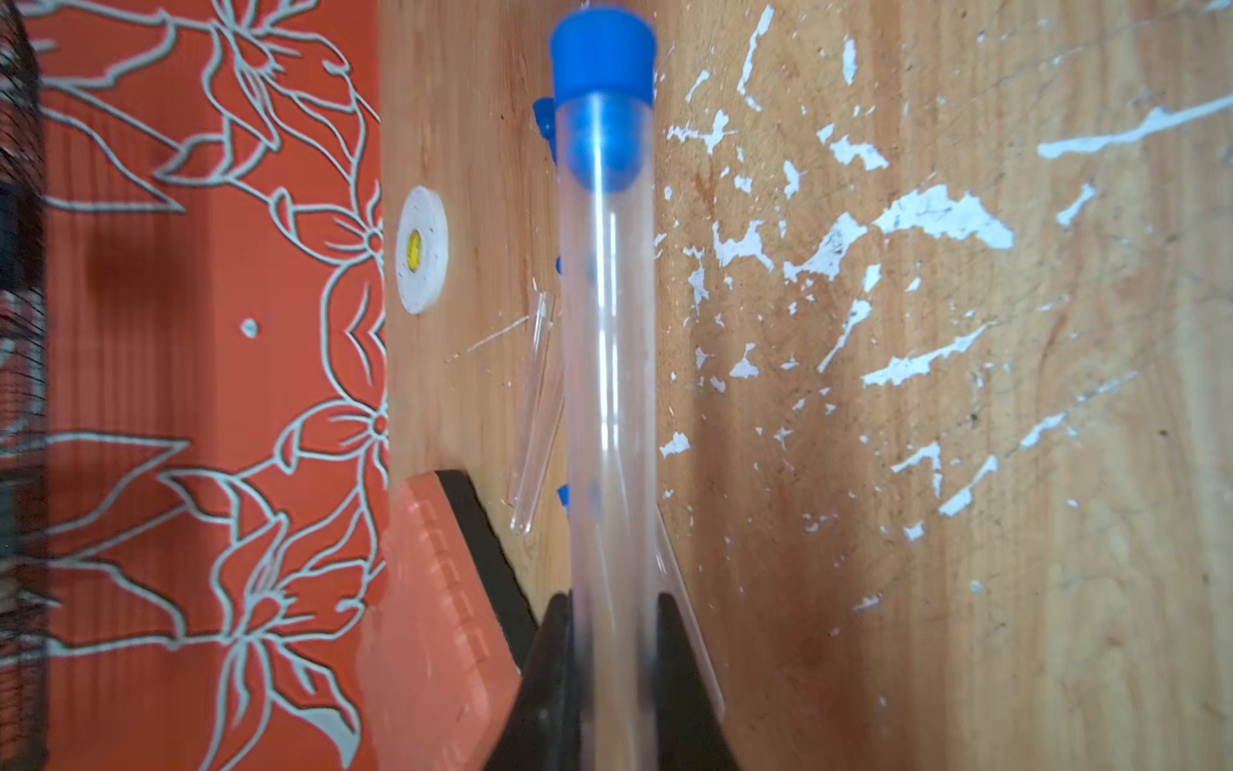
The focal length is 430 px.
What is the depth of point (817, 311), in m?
0.17
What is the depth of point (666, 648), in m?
0.08
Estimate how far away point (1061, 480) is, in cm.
12.0
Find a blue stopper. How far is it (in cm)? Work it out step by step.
Location: (601, 38)
Edge pixels: (551, 55), (654, 56)
Span in pixels = √((654 - 551)² + (56 - 55)²) = 103 px
Physical span ≈ 1.7 cm
Depth = focal length × physical span / span in pixels = 430 × 1.7 / 103 = 7.1 cm
